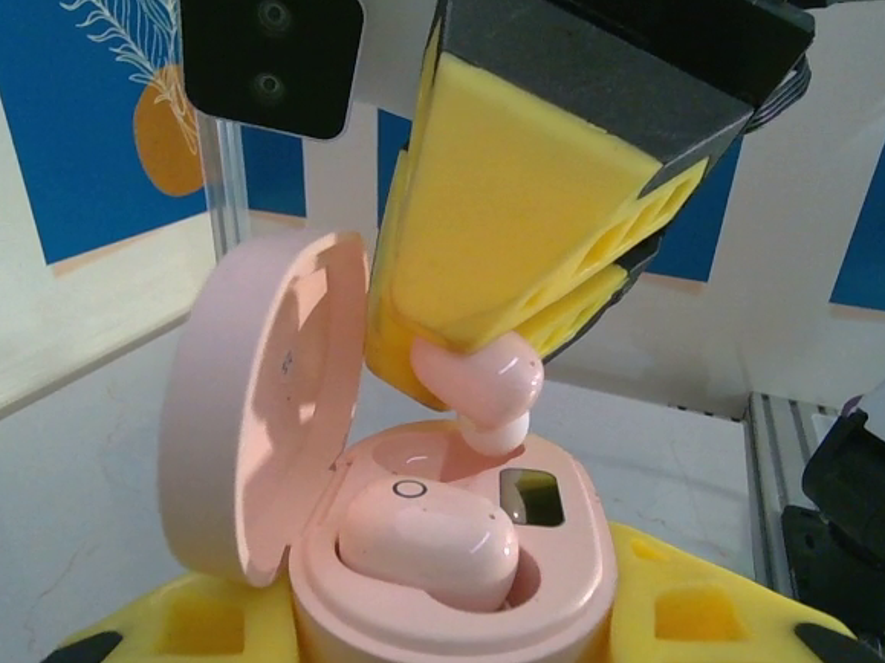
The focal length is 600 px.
1. How long is the earbud seen at column 431, row 536?
2.1 centimetres
2. Find the distance between the charging case and the camera.
A) 4.0 centimetres
B) 13.3 centimetres
C) 7.3 centimetres
C
3. Determine the physical width of the earbud seen at column 431, row 536.
A) 1.3 centimetres
B) 2.5 centimetres
A
4. Determine the distance from the lid seen at column 237, row 411 to the charging case seen at column 260, row 478.
1.9 centimetres
5. How far is the lid from where the picture was taken?
A) 5.7 centimetres
B) 2.6 centimetres
A
